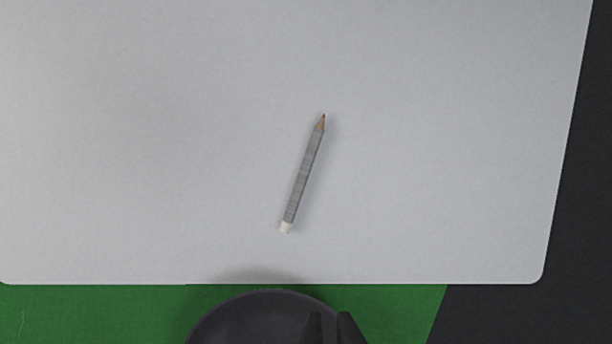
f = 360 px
how far is it the point at (196, 8) to the pencil at pixel (302, 176)
Measure in cm.
around 17.4 cm
Estimate depth: the point at (132, 96). Measure in cm.
around 32.2 cm
How far is the point at (338, 40) from me, looking through this camera in cm?
around 32.0 cm
Give me the depth of the pencil at pixel (302, 176). Measure in cm.
around 33.5 cm
What depth does the camera see the point at (397, 113) at in cm?
around 33.7 cm
